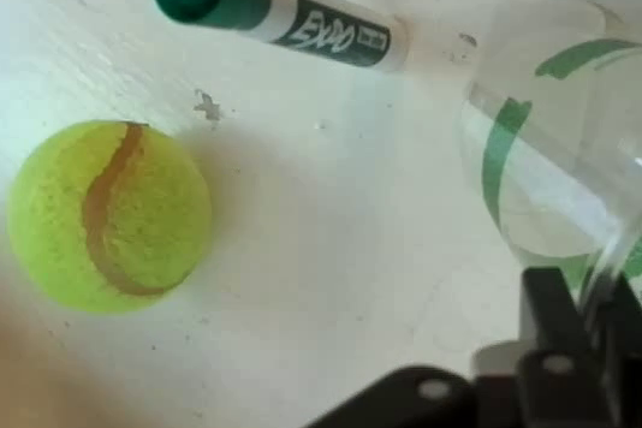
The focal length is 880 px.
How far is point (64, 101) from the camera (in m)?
0.331
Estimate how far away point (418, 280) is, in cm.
29.3
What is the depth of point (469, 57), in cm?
28.2
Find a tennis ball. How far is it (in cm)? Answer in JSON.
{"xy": [111, 195], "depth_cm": 26.2}
